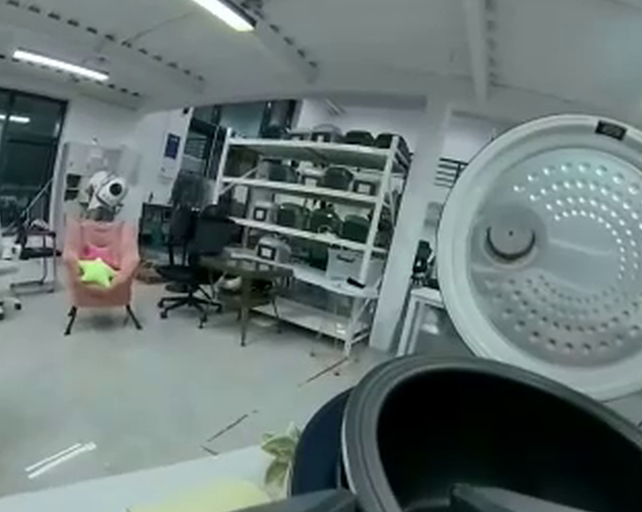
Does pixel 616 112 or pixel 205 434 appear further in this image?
pixel 616 112

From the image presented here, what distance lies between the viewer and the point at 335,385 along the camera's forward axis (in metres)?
2.157

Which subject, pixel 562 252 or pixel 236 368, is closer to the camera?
pixel 562 252

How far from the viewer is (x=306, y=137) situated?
3303 millimetres

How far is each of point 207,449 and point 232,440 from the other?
0.136 meters

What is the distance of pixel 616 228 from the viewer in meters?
0.206

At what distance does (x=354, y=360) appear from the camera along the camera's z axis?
8.747 feet

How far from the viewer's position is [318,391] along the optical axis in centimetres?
202.1

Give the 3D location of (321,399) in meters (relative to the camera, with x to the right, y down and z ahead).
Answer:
(-0.030, 0.933, 1.920)

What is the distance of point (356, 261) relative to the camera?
285.0 centimetres

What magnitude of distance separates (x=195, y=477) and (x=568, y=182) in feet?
1.710

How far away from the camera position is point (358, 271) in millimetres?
2805

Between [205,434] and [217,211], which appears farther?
[217,211]

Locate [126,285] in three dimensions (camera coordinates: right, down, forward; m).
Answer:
(-1.611, 0.178, 2.521)

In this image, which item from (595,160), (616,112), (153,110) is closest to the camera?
(595,160)

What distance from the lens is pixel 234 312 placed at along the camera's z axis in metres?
3.458

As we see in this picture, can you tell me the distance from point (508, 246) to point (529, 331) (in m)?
0.082

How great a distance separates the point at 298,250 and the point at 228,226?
2.656ft

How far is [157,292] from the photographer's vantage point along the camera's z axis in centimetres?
375.2

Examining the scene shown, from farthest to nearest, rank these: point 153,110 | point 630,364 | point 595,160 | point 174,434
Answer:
point 153,110
point 174,434
point 595,160
point 630,364

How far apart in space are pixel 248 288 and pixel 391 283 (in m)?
1.356

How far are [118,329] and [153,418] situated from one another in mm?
1346

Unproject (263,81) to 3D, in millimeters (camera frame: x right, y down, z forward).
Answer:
(-792, -2229, 4021)
